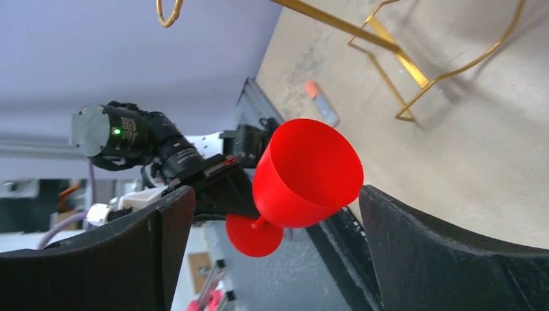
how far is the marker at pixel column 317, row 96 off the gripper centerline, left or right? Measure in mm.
right 75 mm
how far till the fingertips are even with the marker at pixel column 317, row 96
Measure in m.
0.357 m
